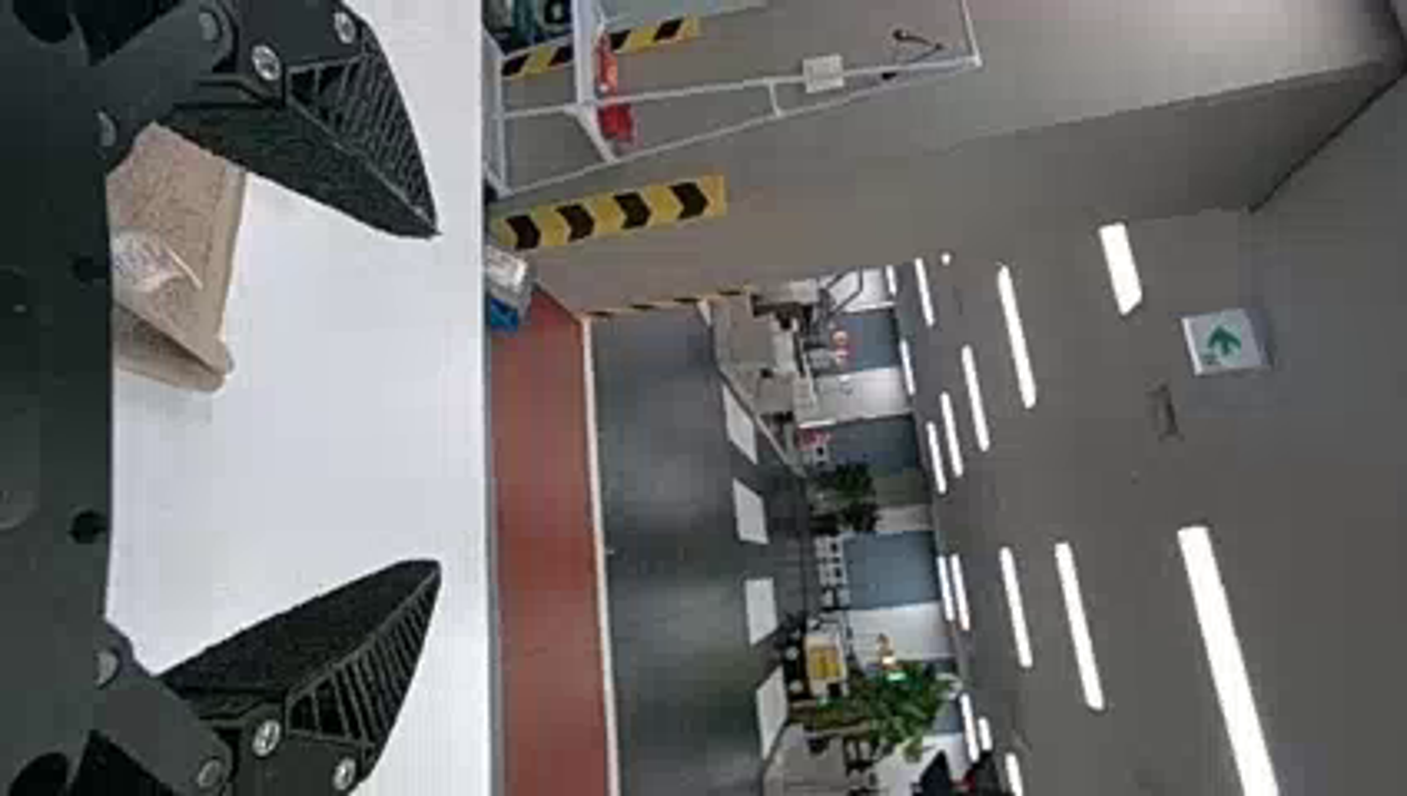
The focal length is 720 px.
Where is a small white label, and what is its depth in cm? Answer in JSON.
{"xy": [1222, 343], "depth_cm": 274.8}
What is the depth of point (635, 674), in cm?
336.6
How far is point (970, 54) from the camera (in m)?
2.017
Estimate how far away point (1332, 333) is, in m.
2.404
